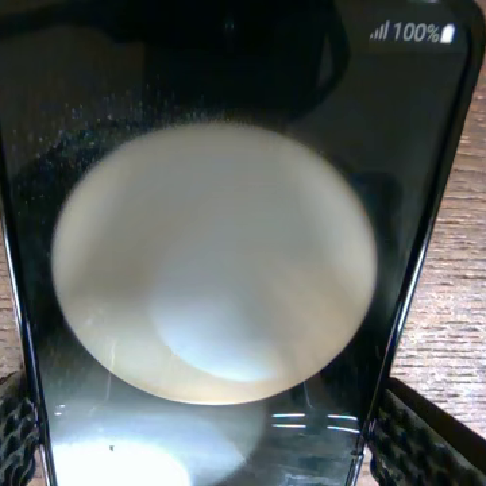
Tell me which way, left or right, the TCP should go for the phone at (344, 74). Tell me briefly.
Answer: Right for the phone.
